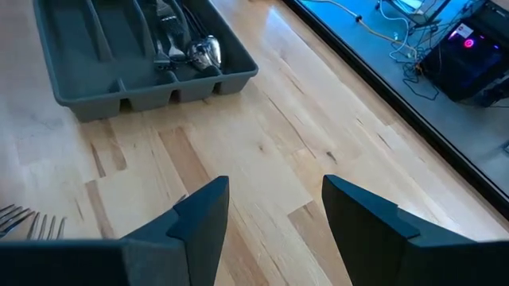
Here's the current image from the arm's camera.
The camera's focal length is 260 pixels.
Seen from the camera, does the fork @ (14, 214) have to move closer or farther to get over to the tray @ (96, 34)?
farther

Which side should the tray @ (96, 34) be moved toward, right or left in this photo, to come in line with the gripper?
right

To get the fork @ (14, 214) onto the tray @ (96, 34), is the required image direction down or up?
up

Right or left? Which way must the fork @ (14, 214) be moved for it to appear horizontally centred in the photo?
right

